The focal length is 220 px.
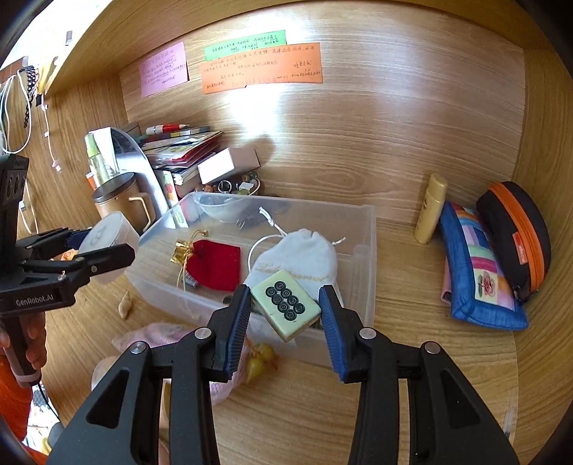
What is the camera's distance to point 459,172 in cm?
24.0

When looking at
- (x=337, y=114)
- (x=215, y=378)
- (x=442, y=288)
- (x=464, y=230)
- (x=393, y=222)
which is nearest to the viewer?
(x=215, y=378)

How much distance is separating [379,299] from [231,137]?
34.1cm

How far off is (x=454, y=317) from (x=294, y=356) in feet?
0.54

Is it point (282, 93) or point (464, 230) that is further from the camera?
point (282, 93)

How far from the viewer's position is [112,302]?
240mm

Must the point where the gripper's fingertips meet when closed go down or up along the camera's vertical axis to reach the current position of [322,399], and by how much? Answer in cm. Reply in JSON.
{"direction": "down", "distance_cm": 10.3}

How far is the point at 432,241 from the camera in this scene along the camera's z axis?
11.37 inches

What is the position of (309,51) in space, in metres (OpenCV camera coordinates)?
(0.037, -0.255, 0.221)

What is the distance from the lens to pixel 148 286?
0.19 metres

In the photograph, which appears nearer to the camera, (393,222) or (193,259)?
(193,259)

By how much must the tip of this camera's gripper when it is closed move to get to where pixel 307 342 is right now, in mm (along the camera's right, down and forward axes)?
(17, 39, 17)

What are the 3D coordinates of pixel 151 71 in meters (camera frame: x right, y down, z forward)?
(-0.271, -0.343, 0.296)

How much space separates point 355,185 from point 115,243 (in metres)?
0.32

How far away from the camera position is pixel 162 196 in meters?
0.32

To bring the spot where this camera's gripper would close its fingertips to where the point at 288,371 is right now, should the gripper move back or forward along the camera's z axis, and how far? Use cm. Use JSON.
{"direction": "forward", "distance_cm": 4.6}

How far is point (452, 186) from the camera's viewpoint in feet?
0.84

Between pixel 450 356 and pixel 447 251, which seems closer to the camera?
pixel 450 356

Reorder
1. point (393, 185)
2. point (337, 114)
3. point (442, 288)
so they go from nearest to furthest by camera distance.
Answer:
point (442, 288) < point (337, 114) < point (393, 185)

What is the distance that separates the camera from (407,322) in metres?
0.20

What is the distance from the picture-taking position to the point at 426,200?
256mm

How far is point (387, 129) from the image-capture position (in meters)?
0.26

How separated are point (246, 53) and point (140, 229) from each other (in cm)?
33.7

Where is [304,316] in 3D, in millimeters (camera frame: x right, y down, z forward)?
(11, 40, 106)

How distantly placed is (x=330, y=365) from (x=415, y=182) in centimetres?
27.8

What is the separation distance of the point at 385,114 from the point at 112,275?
0.36 m

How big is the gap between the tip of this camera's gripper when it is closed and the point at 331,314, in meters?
0.04
